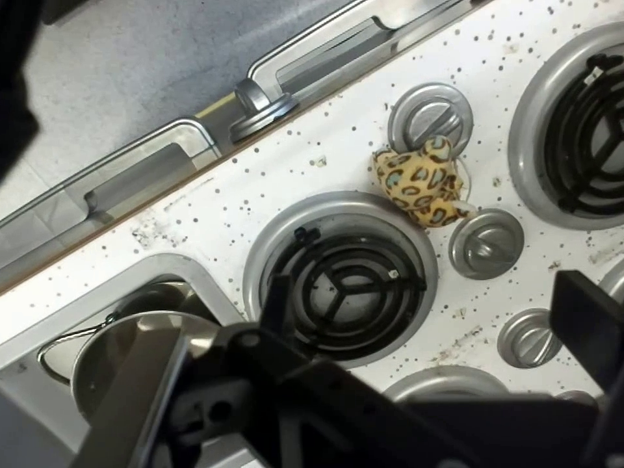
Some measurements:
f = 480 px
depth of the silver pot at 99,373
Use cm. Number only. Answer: 36.8
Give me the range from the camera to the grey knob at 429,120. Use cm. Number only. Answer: 28.3
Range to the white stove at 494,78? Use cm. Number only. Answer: 28.2
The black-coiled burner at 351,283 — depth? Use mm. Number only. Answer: 318
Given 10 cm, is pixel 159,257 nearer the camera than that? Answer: no
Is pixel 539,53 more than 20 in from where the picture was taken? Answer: no
